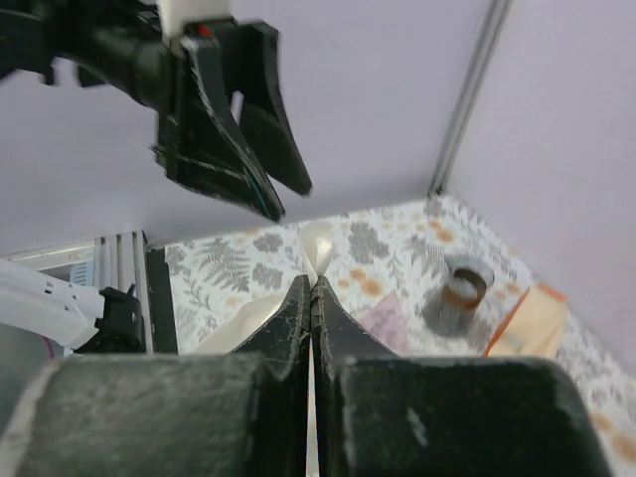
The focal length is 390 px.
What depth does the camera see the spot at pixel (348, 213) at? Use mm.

~897 mm

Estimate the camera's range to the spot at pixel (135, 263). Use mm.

~740 mm

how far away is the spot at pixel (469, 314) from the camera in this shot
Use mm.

~631 mm

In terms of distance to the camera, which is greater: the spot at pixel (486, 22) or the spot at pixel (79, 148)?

the spot at pixel (486, 22)

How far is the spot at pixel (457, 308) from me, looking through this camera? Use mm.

~625 mm

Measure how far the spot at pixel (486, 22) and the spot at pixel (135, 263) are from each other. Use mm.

~825 mm

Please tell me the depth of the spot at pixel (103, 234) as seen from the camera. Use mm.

~781 mm

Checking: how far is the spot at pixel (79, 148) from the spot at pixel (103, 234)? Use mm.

~195 mm

